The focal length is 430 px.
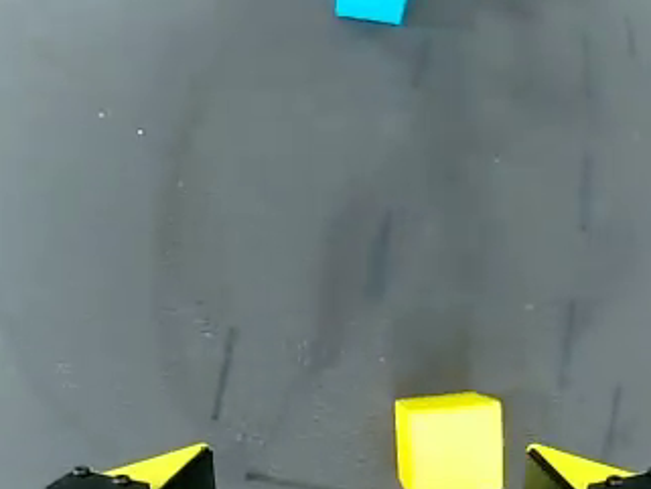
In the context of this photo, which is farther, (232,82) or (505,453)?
(232,82)

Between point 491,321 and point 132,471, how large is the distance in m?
0.13

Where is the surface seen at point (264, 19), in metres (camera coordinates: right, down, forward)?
(-0.032, -0.107, 0.182)

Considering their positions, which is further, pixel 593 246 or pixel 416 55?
pixel 416 55

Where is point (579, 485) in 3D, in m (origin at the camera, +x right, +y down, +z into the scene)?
(0.050, 0.048, 0.065)

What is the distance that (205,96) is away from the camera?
0.17m

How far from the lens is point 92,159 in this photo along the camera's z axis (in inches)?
6.73

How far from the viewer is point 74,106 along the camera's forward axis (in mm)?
178

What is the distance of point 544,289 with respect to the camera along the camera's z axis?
150mm

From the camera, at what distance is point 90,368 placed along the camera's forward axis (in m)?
0.15

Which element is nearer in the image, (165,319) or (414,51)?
(165,319)

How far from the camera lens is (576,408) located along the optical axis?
0.457 feet

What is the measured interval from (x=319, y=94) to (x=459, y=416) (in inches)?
5.26

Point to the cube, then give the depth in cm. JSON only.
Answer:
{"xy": [447, 449], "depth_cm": 11.2}

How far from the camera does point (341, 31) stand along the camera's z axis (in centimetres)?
17.9

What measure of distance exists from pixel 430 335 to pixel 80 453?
153 mm

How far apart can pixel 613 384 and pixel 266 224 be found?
15.4cm

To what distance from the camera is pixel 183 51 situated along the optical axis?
0.592ft
